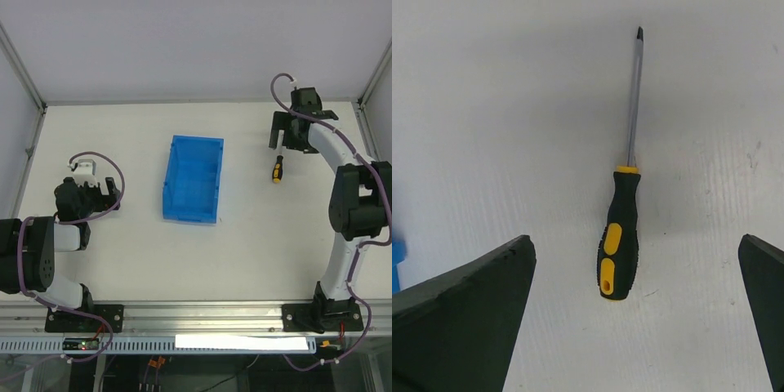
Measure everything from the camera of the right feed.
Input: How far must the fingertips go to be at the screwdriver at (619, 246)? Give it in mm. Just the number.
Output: 107
